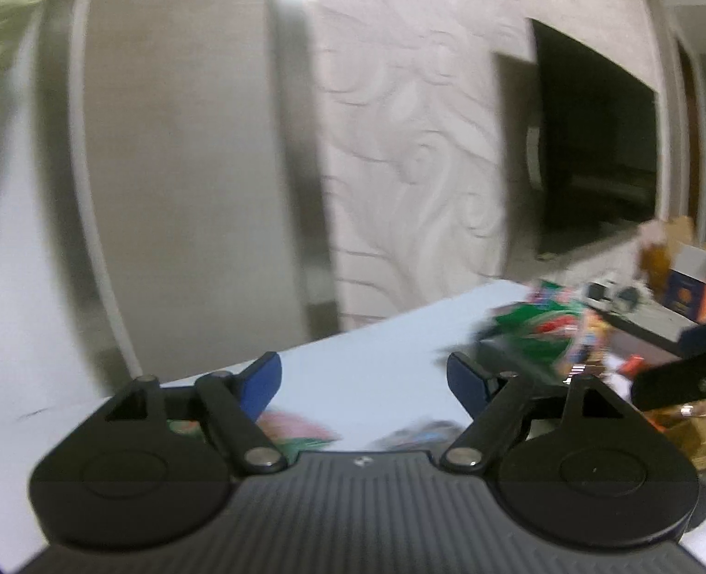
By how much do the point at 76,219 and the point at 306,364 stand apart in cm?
35.2

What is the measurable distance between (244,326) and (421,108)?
0.461 m

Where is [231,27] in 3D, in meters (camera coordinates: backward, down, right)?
(-0.333, -0.337, -0.164)

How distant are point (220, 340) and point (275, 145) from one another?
27.8cm

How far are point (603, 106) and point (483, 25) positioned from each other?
0.406m

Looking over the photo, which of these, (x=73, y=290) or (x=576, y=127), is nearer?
(x=73, y=290)

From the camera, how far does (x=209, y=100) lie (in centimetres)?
35.9

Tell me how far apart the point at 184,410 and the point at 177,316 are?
39.3 cm

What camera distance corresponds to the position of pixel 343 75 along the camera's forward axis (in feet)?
1.515

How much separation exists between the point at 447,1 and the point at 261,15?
0.389 metres

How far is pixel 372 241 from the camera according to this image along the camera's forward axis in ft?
1.873

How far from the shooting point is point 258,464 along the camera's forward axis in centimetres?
5.8

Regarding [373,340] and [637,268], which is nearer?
[373,340]

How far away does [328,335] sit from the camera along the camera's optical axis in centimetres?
51.8

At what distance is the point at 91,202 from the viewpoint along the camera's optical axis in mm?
334

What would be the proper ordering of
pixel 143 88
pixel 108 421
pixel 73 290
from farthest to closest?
pixel 73 290
pixel 143 88
pixel 108 421

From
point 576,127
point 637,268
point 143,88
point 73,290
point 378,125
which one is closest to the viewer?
point 143,88

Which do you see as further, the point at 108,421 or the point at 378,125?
the point at 378,125

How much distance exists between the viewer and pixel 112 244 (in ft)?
1.190

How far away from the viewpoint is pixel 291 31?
36.1 centimetres

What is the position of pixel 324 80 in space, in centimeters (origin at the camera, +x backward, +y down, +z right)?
(-45.4, -31.3, -4.6)

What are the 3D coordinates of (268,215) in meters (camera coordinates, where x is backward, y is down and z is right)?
(-0.438, -0.094, -0.113)

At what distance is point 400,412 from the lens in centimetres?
29.8
